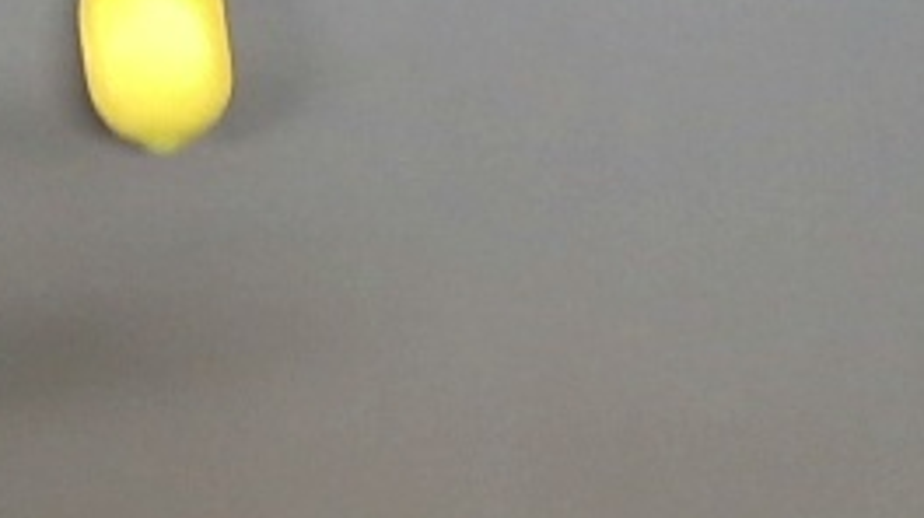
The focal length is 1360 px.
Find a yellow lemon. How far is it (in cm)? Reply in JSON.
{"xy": [152, 1], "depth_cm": 52.0}
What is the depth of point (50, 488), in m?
0.623
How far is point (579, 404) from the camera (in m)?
0.623
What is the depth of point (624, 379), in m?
0.622
